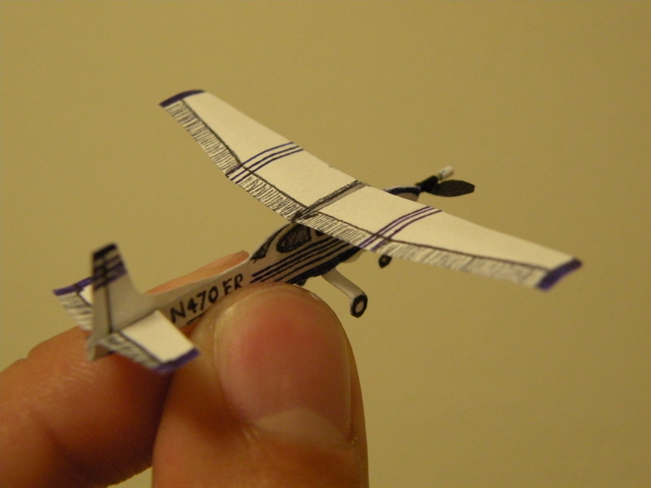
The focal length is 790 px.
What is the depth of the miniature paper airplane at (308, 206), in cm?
10.1
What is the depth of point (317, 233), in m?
0.092
